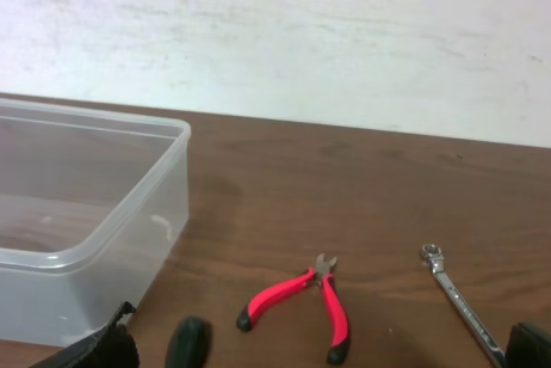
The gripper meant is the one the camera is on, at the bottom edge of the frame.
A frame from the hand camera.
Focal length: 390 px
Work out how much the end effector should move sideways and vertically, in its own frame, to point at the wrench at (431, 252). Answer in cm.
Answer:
To center the wrench at (431, 252) on the tool axis, the gripper moves 10.8 centimeters to the right and 11.8 centimeters down.
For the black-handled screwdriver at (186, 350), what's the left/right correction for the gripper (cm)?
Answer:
Probably 8.6 centimeters to the left.
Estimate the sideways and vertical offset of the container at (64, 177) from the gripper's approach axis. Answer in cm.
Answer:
Move 24.4 centimeters to the left and 5.0 centimeters down.
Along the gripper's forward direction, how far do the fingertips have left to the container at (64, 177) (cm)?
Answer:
The container at (64, 177) is 27.7 centimeters ahead.
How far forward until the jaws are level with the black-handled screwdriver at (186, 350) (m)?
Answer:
0.120 meters forward.
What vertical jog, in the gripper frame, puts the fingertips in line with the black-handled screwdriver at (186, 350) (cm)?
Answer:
The gripper should go 11.6 centimeters down.
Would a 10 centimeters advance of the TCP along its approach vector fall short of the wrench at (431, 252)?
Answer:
Yes
